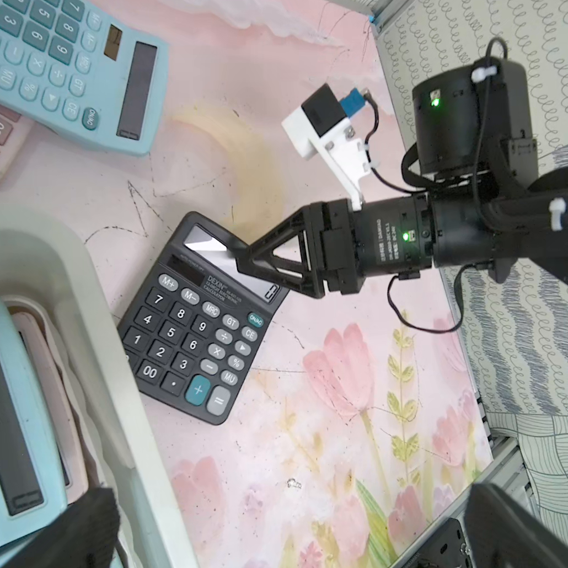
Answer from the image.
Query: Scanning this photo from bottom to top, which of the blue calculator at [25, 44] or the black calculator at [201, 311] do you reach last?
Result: the blue calculator
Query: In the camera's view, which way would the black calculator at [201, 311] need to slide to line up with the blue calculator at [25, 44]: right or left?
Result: left
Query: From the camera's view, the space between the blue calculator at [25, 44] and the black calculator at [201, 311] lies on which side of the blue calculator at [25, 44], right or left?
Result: right
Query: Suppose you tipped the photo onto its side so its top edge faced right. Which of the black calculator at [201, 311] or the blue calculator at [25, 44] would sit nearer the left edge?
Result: the black calculator
